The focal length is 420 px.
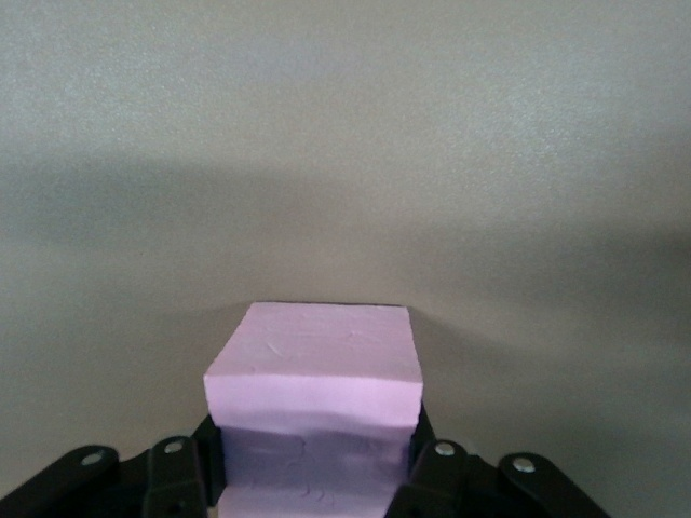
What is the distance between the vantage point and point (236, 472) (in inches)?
5.05

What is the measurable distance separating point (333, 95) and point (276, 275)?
0.241ft

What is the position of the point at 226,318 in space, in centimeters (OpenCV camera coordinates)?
(-5.2, 2.3, 17.6)

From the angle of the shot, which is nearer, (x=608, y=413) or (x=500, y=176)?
(x=500, y=176)

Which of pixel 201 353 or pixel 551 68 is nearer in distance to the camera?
pixel 551 68

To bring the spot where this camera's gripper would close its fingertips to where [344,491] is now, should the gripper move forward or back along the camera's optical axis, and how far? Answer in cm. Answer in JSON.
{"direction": "back", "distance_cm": 3.6}

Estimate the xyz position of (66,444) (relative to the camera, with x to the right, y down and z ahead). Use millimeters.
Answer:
(-129, 82, 189)

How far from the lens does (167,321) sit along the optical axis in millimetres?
176

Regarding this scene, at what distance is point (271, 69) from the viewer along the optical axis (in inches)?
6.09

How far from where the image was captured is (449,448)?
0.113 m

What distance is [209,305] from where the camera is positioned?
175 millimetres

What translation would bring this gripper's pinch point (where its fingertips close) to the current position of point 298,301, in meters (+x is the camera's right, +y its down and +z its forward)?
(-0.011, -0.046, 0.010)

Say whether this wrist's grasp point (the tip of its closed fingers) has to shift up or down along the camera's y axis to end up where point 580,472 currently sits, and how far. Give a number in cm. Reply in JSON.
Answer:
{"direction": "down", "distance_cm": 3.3}

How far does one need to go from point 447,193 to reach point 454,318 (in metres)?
0.052

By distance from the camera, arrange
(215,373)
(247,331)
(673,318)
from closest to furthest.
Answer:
1. (215,373)
2. (247,331)
3. (673,318)

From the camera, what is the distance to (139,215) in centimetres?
16.7

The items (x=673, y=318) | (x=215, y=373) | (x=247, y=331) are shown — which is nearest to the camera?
(x=215, y=373)

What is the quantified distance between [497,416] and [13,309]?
21.3 cm

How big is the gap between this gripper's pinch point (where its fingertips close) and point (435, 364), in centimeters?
5.3

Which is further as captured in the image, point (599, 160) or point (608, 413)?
point (608, 413)

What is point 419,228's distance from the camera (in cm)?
16.7

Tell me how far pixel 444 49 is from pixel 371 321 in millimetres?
104

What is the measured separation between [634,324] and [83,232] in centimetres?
23.1

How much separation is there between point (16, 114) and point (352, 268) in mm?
142

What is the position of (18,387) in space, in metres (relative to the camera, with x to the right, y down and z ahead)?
(-0.146, 0.055, 0.183)

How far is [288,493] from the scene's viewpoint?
0.425ft

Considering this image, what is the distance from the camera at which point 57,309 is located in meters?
0.175
